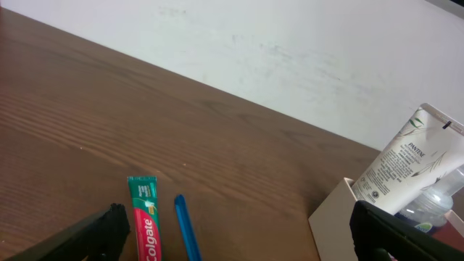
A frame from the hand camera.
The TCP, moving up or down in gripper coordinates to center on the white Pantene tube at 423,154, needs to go 2.2 in down.
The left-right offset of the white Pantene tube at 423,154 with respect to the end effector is 7.7 in to the right.
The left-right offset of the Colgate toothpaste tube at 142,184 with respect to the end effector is 4.3 in to the left.
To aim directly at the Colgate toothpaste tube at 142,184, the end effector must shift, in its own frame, down.
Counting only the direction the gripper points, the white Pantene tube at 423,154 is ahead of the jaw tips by 5.4 in.
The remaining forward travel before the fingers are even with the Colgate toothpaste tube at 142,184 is 6.1 in.
